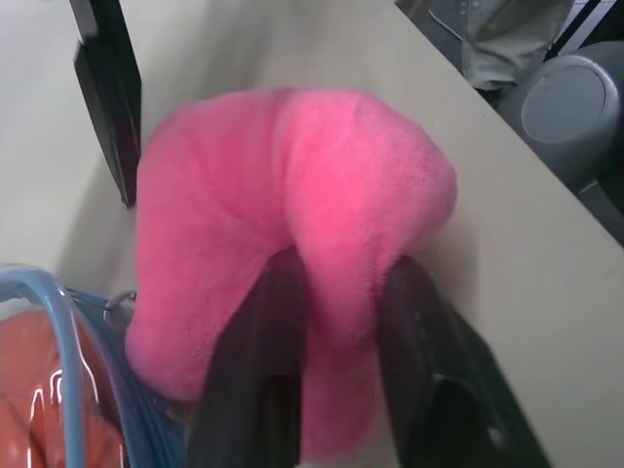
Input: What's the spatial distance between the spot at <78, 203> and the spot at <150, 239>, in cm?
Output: roughly 10.6 cm
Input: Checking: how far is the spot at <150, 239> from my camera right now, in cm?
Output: roughly 10.1 cm
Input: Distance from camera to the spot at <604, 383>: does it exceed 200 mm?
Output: no
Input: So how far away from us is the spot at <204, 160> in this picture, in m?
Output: roughly 0.103 m
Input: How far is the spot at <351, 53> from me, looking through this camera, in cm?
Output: roughly 18.2 cm
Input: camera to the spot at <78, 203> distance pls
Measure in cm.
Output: roughly 18.1 cm
